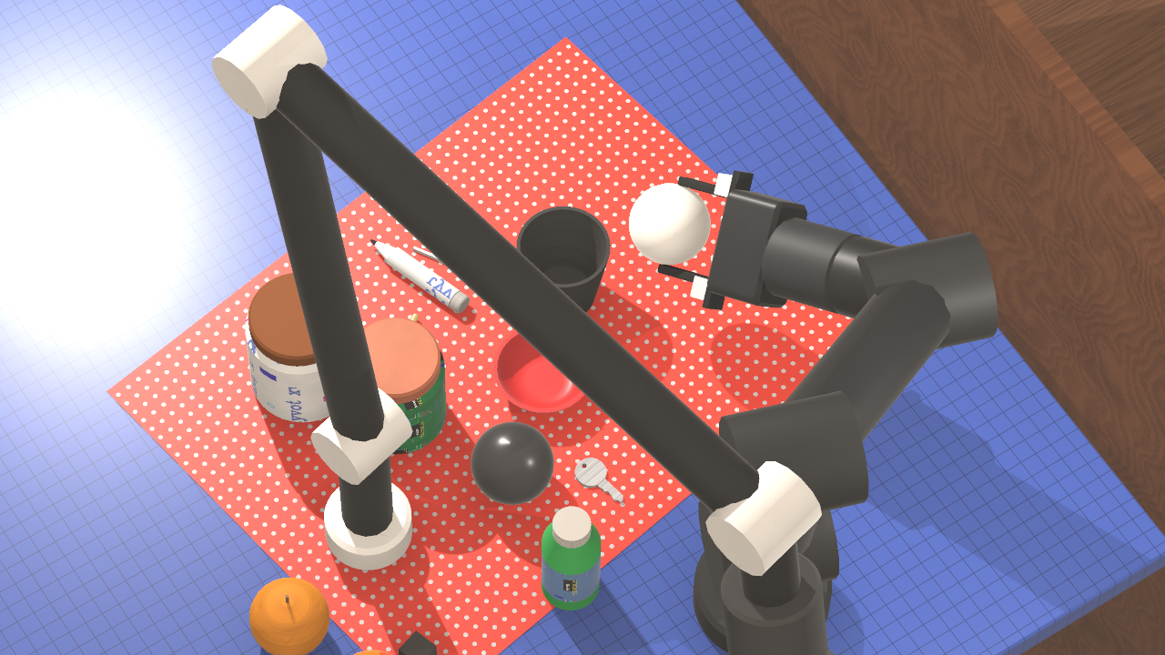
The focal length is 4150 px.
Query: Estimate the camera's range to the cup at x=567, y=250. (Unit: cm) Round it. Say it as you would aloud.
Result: three hundred forty-two centimetres
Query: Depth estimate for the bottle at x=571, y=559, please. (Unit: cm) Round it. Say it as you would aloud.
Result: three hundred twenty-two centimetres
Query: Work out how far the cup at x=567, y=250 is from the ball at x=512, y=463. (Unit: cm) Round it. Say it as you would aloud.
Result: twenty-three centimetres
